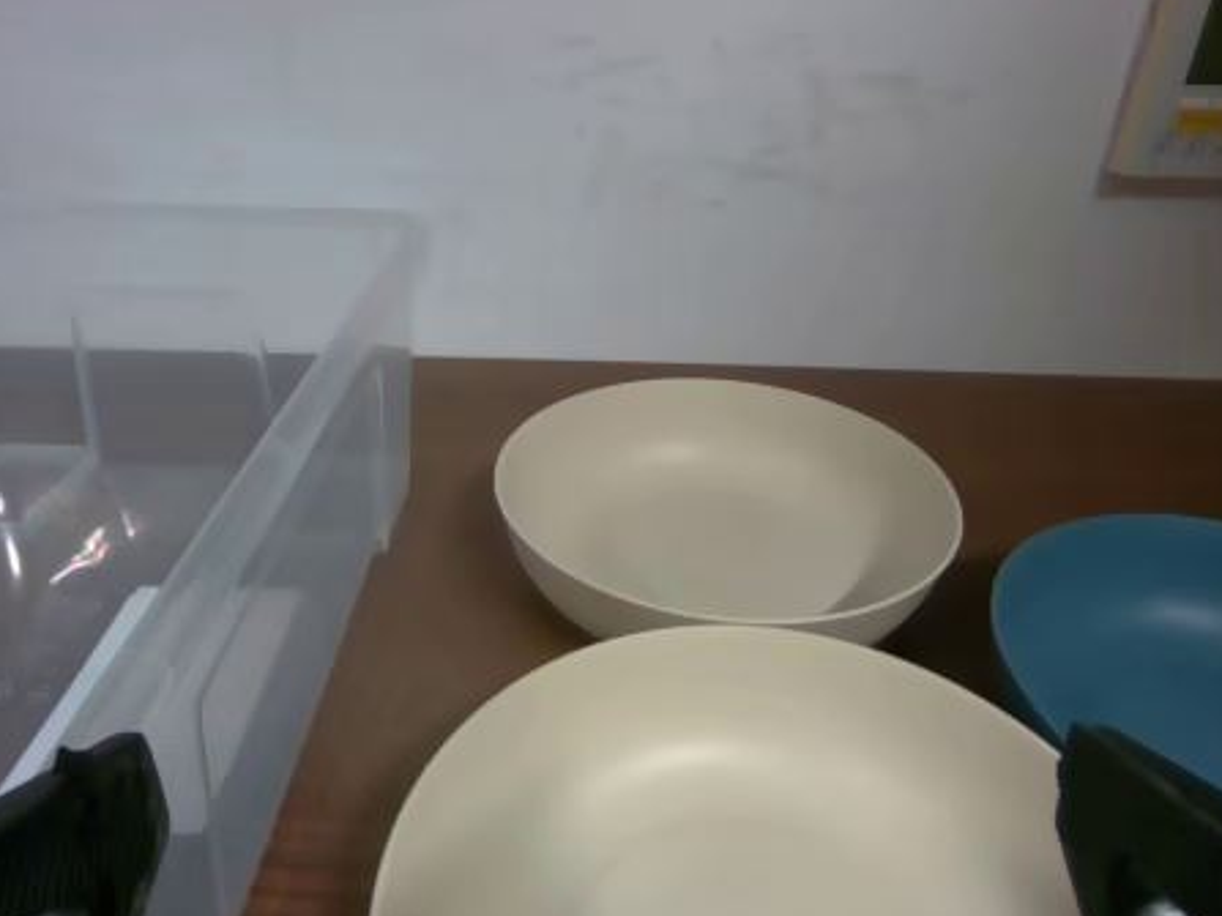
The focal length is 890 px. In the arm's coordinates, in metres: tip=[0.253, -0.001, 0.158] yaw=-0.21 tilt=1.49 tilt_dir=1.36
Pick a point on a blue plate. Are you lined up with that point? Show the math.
Blue plate: pixel (1212, 635)
Where the gripper would land if it went straight down: below the image
Error right in the image: about 0.268 m
Error up in the image: about 0.227 m
Image right, in the arm's axes = (cos(yaw), sin(yaw)) = (cos(-0.21), sin(-0.21)) = (0.978, -0.208)
Image up, in the arm's axes = (-sin(yaw), cos(yaw)) = (0.208, 0.978)
Move = error right * image right + error up * image up = 0.268 * (0.978, -0.208) + 0.227 * (0.208, 0.978) = (0.309, 0.166) m
Target = tip + move = (0.253, -0.001) + (0.309, 0.166) = (0.562, 0.165) m
Length of the move = sqrt(0.309^2 + 0.166^2) = 0.351 m
Lined up (within 0.02 m)? 0.351 >= 0.02, so no
